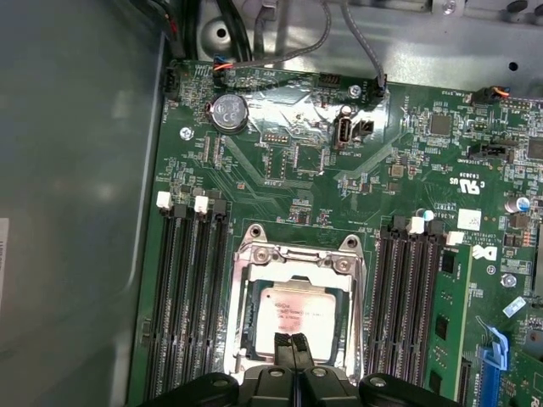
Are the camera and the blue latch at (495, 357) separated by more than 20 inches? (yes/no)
No.
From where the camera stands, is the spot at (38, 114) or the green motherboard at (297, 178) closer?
Looking at the spot at (38, 114) and the green motherboard at (297, 178), the camera sits closer to the spot at (38, 114).
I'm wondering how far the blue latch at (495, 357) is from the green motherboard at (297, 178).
Between the green motherboard at (297, 178) and the blue latch at (495, 357), the distance is 5.8 inches.
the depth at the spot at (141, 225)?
From the lens, the spot at (141, 225) is about 7.4 inches away.
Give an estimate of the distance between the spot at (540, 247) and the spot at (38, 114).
The estimated distance from the spot at (38, 114) to the spot at (540, 247) is 9.8 inches.
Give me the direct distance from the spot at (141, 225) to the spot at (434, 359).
Straight-line distance, the spot at (141, 225) to the spot at (434, 359): 7.0 inches.
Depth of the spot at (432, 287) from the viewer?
The distance from the camera to the spot at (432, 287) is 7.4 inches.
